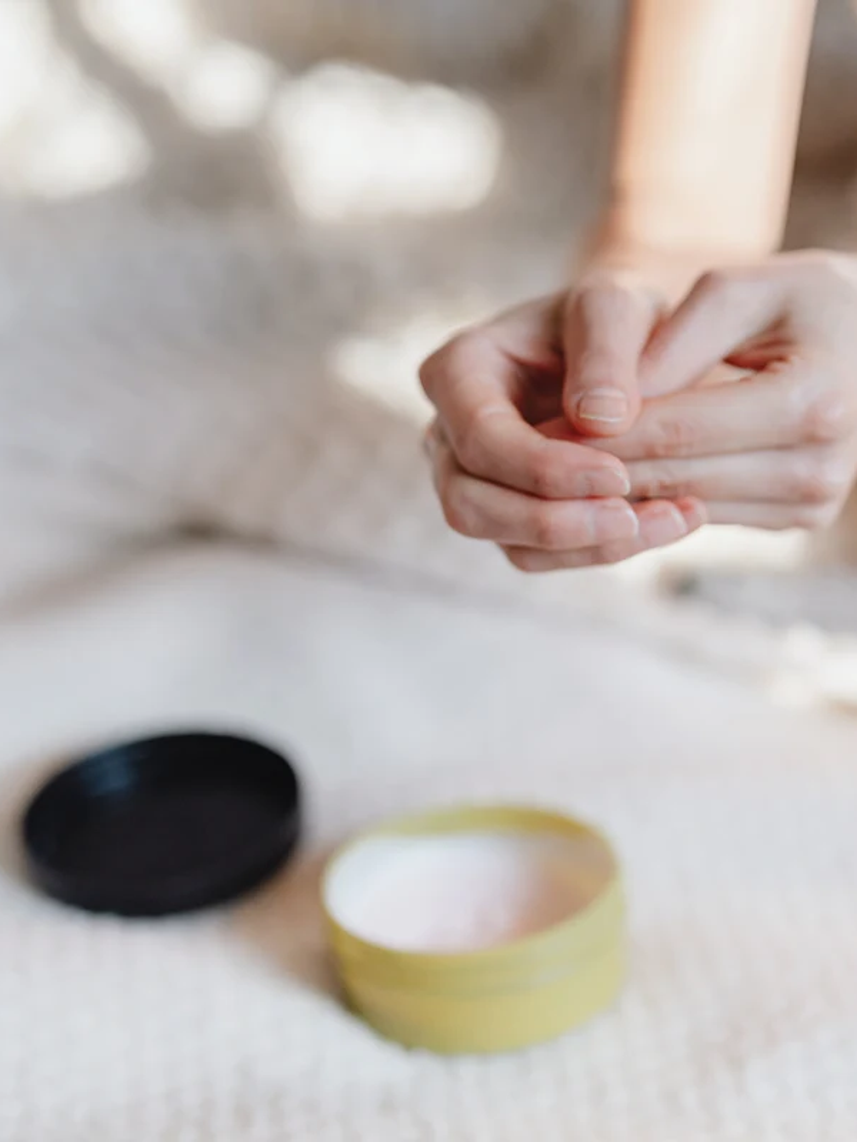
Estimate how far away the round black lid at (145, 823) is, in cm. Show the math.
Edge pixels: (22, 846), (302, 798)
Physical span ~ 12.7 cm
Span in pixels = sqrt((302 - 22)**2 + (846 - 798)**2) = 284 px
Focal length ~ 1570 px
Distance from the camera = focal length * physical span / span in pixels = 1570 * 12.7 / 284 = 70.2 cm
